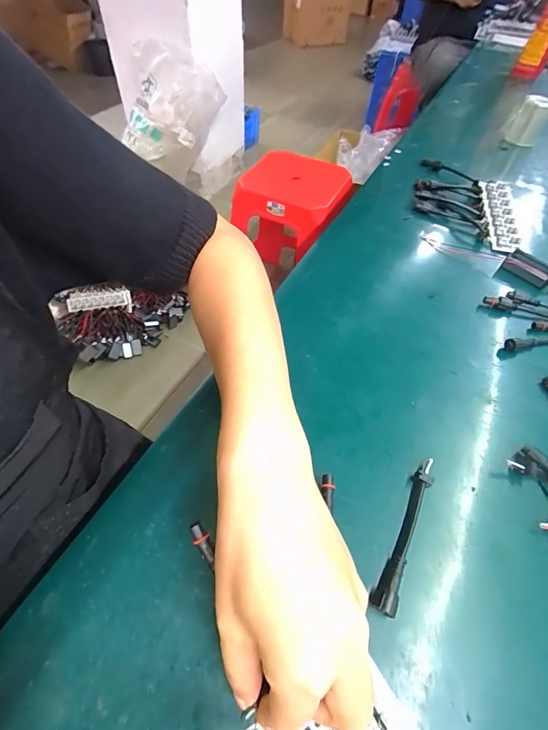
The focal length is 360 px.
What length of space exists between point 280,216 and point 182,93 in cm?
87.1

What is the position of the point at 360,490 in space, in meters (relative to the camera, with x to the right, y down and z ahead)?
(0.067, 0.096, 0.280)

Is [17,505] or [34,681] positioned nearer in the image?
[34,681]

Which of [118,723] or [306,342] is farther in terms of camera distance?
[306,342]

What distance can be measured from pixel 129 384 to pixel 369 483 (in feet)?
3.447

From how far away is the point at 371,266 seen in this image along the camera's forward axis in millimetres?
404

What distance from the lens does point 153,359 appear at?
4.020 feet

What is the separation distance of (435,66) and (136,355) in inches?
64.96

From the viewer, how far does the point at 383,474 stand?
0.283 meters

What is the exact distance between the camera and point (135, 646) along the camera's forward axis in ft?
0.675

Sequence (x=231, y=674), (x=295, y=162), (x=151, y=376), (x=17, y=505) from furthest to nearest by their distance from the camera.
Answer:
(x=151, y=376) > (x=295, y=162) > (x=17, y=505) > (x=231, y=674)

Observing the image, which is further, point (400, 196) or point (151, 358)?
point (151, 358)

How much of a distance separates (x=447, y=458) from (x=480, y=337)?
146mm

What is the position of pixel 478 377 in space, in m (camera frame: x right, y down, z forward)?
(0.189, 0.012, 0.337)

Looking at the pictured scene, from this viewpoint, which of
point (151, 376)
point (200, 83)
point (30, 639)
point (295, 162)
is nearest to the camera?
point (30, 639)

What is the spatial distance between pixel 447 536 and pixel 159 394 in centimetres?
106.2

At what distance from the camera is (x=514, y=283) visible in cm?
43.4

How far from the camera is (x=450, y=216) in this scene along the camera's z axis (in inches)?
19.27

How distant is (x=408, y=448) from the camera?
291 millimetres

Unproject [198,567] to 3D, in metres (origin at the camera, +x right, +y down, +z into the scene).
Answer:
(-0.047, 0.128, 0.229)

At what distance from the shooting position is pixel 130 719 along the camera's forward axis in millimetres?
188

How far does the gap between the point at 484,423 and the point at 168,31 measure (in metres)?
1.760

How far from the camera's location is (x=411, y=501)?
25.8 cm
